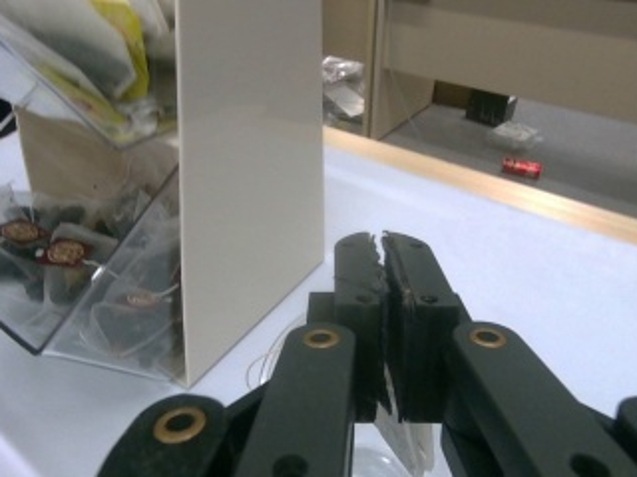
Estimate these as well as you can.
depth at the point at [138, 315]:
0.194 m
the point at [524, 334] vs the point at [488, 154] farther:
the point at [488, 154]
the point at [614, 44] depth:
1.165 m
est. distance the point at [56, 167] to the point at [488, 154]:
1.756 m
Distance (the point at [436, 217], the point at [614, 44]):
1.222 m
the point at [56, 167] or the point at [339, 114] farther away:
the point at [339, 114]
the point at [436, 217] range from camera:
0.342 m
